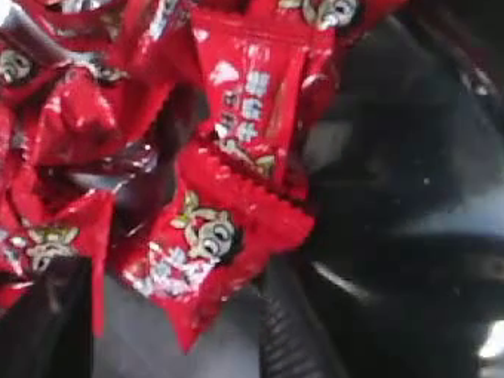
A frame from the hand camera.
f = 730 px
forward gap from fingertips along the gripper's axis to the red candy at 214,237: 2.0 cm.
